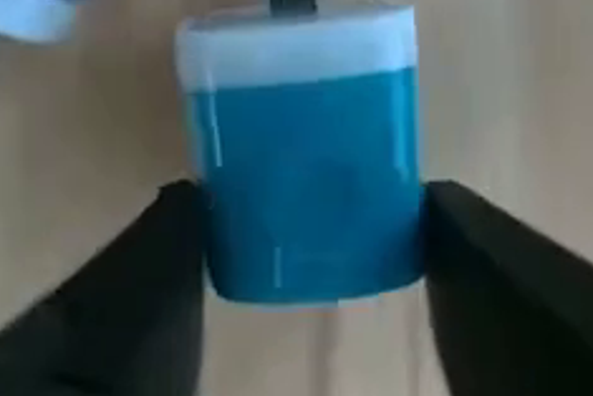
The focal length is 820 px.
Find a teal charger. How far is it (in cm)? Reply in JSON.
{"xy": [299, 81], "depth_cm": 9.8}
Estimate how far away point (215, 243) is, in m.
0.102
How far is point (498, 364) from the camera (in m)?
0.080
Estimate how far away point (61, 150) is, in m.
0.127
